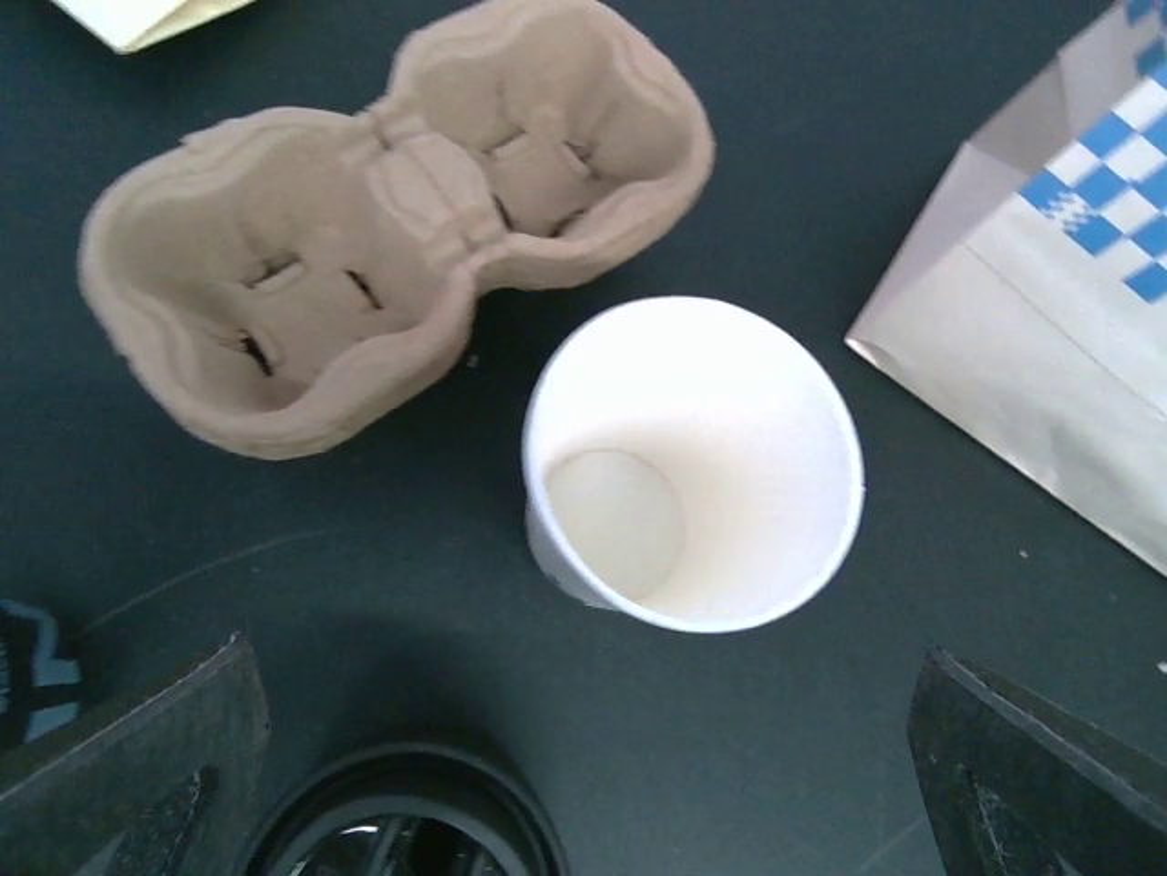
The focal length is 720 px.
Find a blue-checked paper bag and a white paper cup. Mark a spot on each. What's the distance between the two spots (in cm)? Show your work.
Blue-checked paper bag: at (1018, 309), depth ≈ 26.6 cm
White paper cup: at (695, 464), depth ≈ 26.2 cm
Difference across the image ≈ 13.5 cm
Depth difference = 26.6 − 26.2 = 0.4 cm
Total distance = √(difference across the image² + depth difference²) = √(13.5² + 0.4²) = 13.5 cm
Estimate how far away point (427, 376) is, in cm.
23.3
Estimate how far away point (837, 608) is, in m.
0.294
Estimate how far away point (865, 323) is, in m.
0.319
